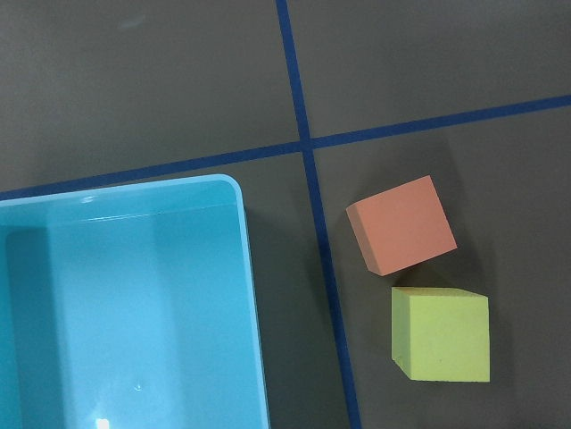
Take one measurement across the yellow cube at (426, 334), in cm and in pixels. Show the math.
Real size ≈ 7.8 cm
Edge pixels: (392, 334), (488, 334)
Size in pixels = 488 - 392 = 96 px
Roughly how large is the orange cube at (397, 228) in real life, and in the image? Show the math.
Real size ≈ 7.1 cm
Edge pixels: (359, 243), (442, 211)
Size in pixels = √((442 - 359)² + (243 - 211)²) = 89 px
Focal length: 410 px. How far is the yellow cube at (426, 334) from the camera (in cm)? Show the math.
Distance from the camera = focal length × real size / size in pixels = 410 × 7.8 / 96 = 33.3 cm
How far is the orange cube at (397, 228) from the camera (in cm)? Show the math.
Distance from the camera = focal length × real size / size in pixels = 410 × 7.1 / 89 = 32.7 cm
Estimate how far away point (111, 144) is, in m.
0.39
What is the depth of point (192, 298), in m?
0.38
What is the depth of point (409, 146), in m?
0.38
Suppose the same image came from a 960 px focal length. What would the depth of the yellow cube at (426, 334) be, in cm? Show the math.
Distance from the camera = focal length × real size / size in pixels = 960 × 7.8 / 96 = 78.0 cm
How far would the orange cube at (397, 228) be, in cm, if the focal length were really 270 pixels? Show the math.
Distance from the camera = focal length × real size / size in pixels = 270 × 7.1 / 89 = 21.5 cm
